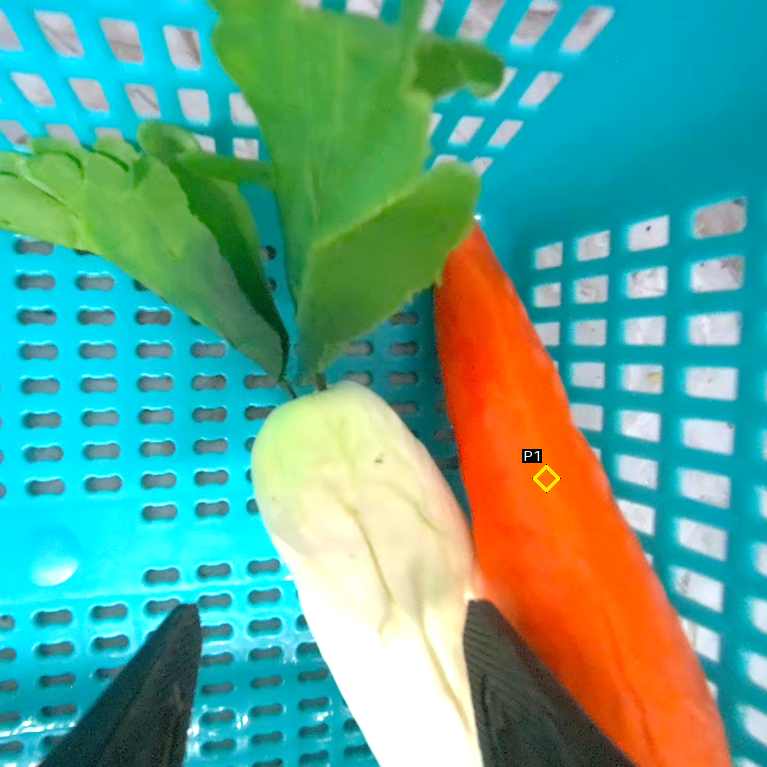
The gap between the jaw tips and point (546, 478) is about 58 mm.
